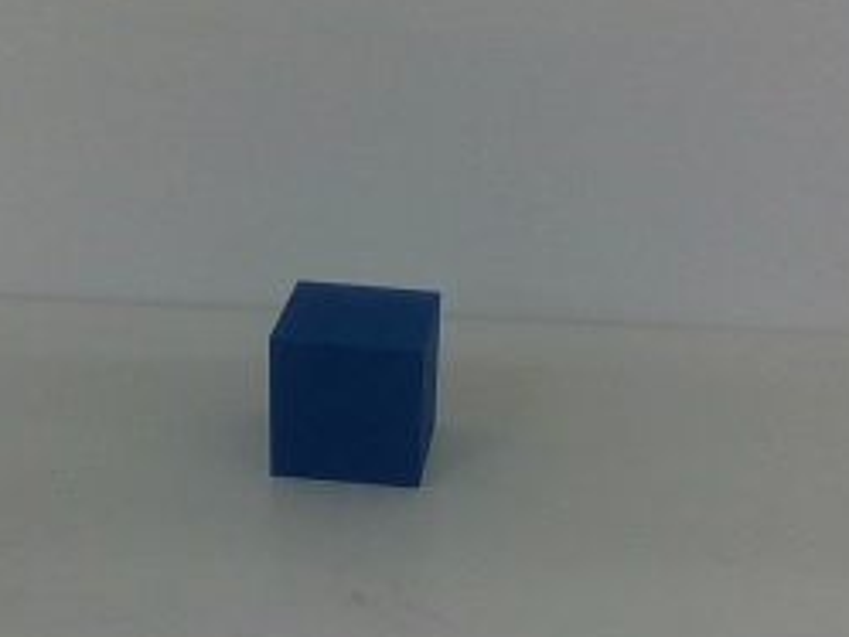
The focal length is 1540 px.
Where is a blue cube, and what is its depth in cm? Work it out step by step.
Position in the image: (356, 332)
Opposite edges: (344, 477), (360, 287)
Span in the image = sqrt((360 - 344)**2 + (477 - 287)**2) = 191 px
Real span ~ 6.5 cm
Depth = focal length * real span / span in the image = 1540 * 6.5 / 191 = 52.4 cm
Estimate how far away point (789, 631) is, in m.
0.444
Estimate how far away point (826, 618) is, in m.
0.452
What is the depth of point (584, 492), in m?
0.513
